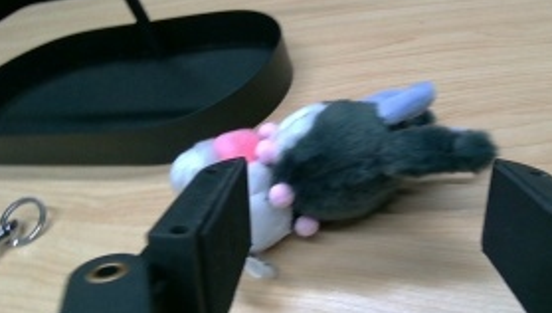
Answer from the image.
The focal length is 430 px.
Prompt: which one closer to camera, point (285, 312) or point (159, 212)?
Response: Point (285, 312).

Prompt: which one closer to camera, point (194, 92) or the plush toy located at (339, 163)?
Response: The plush toy located at (339, 163).

Prompt: which one closer to camera, point (84, 177) or point (374, 181)?
Response: Point (374, 181).

Prompt: which one closer to camera, point (440, 139) or point (190, 284)?
Response: Point (190, 284).

Prompt: distance from point (440, 139) to the plush toy located at (339, 163)?
Response: 41 millimetres.

